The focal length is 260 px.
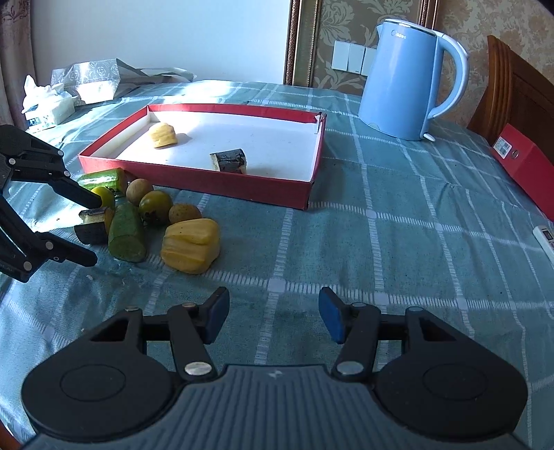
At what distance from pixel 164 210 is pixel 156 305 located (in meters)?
0.09

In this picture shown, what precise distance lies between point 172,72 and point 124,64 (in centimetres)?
14.0

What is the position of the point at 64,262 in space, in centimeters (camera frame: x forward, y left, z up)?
(19.1, 20.6, -3.1)

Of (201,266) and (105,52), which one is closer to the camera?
(201,266)

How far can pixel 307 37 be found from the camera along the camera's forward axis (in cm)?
56.2

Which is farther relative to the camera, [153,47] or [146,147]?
[153,47]

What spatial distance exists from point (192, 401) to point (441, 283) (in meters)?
0.24

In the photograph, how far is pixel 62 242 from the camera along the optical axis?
5.88 inches

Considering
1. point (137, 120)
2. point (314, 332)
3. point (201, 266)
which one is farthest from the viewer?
point (137, 120)

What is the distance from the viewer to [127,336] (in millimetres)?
63

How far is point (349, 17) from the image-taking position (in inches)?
19.84

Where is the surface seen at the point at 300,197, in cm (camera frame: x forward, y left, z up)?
(25.1, -2.4, 3.3)

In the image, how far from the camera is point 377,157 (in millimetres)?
363

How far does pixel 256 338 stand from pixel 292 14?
0.74 meters

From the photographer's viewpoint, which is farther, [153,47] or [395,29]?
[153,47]

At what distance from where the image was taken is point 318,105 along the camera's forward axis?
1.644ft

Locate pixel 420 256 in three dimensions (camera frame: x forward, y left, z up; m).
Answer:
(0.231, -0.147, -0.026)

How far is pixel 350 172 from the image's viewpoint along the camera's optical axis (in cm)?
32.1

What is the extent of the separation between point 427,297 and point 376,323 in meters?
0.16

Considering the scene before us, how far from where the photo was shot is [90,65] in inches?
17.81

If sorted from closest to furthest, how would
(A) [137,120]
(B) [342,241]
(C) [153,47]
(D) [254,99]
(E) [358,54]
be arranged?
(B) [342,241]
(A) [137,120]
(D) [254,99]
(E) [358,54]
(C) [153,47]

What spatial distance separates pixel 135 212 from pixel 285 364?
18.4cm

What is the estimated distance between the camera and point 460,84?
12.12 inches
